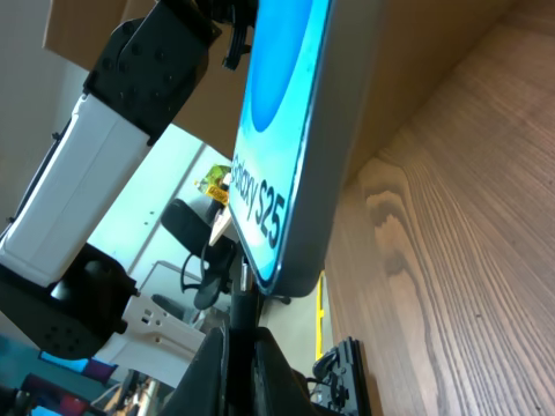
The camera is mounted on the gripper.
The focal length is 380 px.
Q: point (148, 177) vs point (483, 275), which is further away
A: Point (148, 177).
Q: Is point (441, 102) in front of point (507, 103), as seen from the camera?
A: No.
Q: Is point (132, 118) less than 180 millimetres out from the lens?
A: No.
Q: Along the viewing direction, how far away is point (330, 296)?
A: Approximately 720 millimetres.
